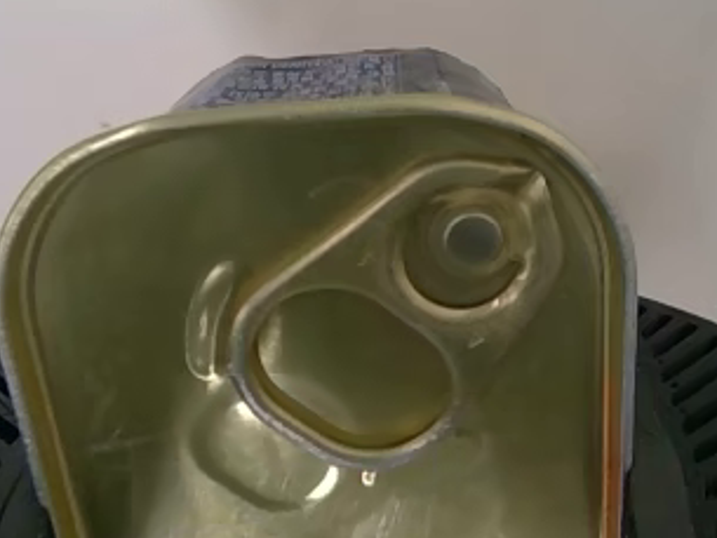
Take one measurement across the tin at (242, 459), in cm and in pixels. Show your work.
Physical size ≈ 5.3 cm
Opposite edges: (29, 459), (621, 459)
Size in the image = 621 - 29 = 592 px
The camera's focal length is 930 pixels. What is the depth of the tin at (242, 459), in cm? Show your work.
Distance from the camera = focal length · physical size / size in the image = 930 · 5.3 / 592 = 8.3 cm
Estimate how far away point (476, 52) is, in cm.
18.3
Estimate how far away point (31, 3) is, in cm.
17.2
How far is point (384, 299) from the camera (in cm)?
8.0
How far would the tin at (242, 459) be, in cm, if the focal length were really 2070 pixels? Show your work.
Distance from the camera = focal length · physical size / size in the image = 2070 · 5.3 / 592 = 18.5 cm
